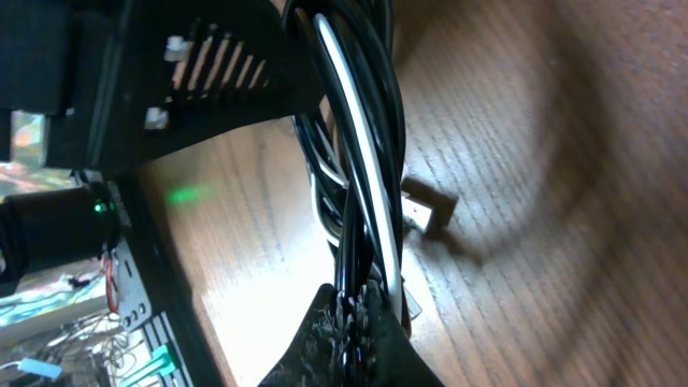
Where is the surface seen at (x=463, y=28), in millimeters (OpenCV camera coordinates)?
(48, -63, 134)

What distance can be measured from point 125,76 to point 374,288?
0.254ft

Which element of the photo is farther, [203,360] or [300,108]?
[203,360]

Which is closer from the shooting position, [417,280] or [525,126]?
[525,126]

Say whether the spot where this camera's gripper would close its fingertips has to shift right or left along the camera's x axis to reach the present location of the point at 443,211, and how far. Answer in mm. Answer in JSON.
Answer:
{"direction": "right", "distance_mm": 44}

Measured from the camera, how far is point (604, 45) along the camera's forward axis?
0.362 ft

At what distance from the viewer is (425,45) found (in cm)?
14.4

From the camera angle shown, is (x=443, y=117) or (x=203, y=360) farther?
(x=203, y=360)

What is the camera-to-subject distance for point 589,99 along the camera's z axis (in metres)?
0.114

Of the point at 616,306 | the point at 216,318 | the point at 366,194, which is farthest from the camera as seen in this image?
the point at 216,318

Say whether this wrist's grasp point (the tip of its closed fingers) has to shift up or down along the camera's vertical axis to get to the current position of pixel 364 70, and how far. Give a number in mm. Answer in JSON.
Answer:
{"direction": "up", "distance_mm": 68}

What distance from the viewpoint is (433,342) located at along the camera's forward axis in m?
0.160

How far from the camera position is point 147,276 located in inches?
11.29

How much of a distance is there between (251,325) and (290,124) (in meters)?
0.146

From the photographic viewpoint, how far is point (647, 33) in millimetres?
104

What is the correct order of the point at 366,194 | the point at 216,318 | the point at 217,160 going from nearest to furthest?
the point at 366,194 → the point at 217,160 → the point at 216,318

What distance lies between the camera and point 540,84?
122 millimetres

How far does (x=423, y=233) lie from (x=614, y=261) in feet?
0.225

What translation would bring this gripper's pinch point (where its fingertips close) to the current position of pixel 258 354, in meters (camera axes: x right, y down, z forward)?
(-0.058, 0.080, 0.150)

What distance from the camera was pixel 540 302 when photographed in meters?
0.131

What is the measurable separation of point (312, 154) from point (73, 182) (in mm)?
296

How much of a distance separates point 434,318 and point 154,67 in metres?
0.145

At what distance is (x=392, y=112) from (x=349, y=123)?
0.045 ft

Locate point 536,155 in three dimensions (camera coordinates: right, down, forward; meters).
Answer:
(0.071, -0.013, 0.125)

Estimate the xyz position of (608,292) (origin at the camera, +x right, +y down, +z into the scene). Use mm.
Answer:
(92, 35, 118)

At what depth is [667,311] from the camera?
0.110m

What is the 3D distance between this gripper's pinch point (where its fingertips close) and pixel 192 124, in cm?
7.0
